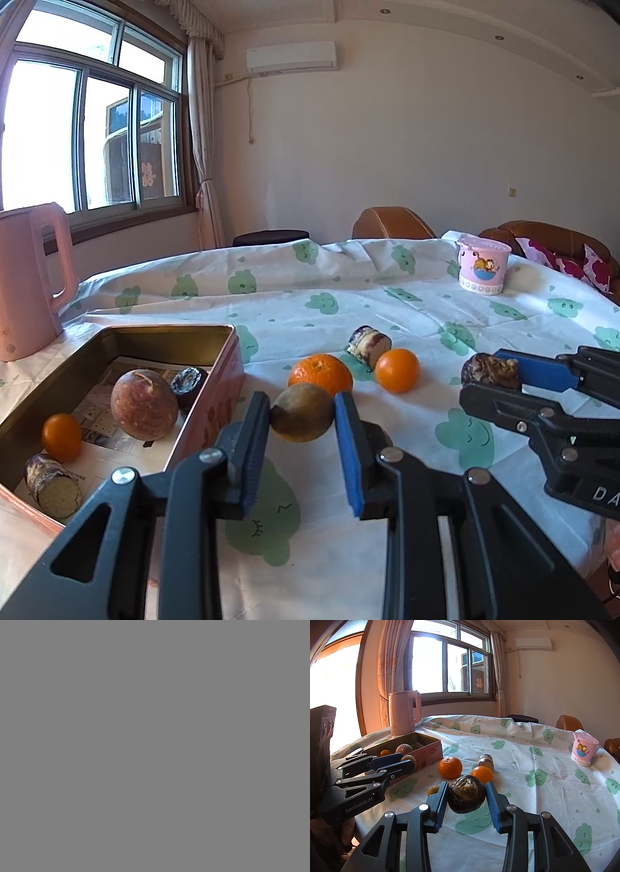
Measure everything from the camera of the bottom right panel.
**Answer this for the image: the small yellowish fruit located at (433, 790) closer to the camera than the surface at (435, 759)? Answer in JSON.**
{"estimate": true}

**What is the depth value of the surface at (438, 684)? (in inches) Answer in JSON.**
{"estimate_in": 55.4}

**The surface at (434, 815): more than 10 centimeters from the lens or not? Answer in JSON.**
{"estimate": false}

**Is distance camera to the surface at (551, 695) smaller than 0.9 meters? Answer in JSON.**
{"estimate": false}

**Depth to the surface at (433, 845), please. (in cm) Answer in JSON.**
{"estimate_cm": 10.5}

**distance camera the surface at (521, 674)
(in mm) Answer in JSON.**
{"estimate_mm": 1911}

